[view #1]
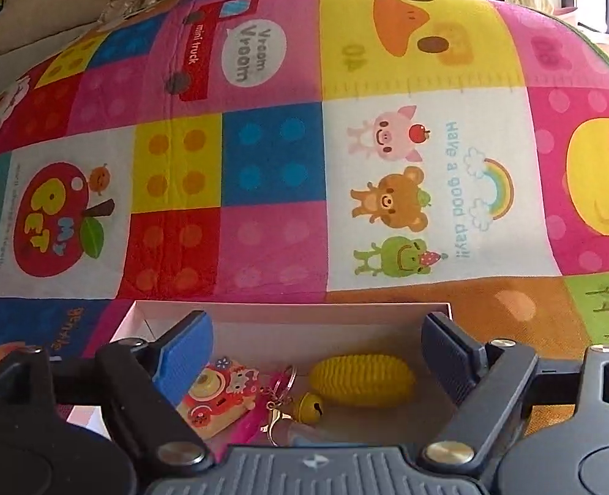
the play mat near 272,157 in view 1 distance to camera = 43 centimetres.
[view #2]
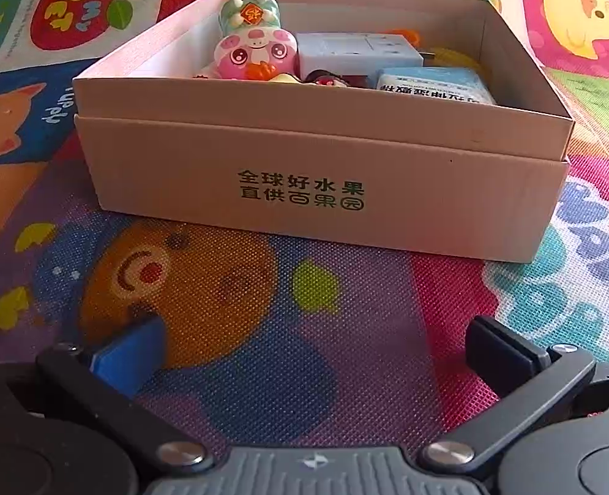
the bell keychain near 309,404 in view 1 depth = 26 centimetres.
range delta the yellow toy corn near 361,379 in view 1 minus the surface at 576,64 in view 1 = -13 centimetres.
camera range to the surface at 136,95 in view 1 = 46 centimetres.
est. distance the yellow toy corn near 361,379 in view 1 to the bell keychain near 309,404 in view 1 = 3 centimetres.
